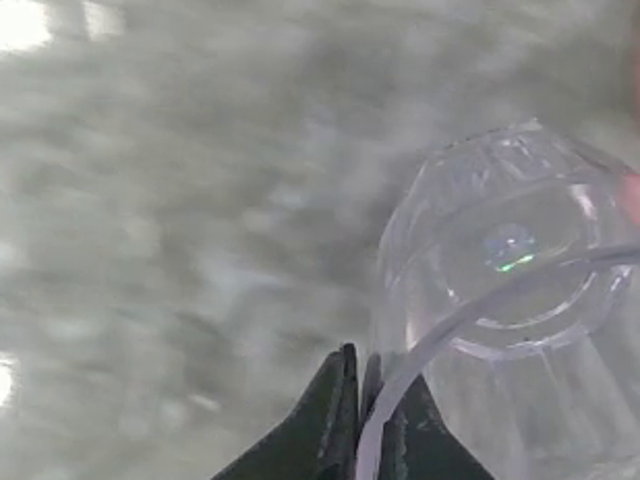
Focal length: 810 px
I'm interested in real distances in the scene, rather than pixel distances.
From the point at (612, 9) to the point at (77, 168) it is 166 mm.
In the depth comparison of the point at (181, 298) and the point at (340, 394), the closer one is the point at (340, 394).
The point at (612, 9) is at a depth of 248 mm.
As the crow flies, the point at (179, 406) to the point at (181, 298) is 33 mm.
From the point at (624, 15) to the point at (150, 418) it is 191 mm.
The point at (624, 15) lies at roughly 250 mm from the camera.
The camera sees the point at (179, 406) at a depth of 244 mm.
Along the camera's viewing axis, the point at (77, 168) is 226 mm out.
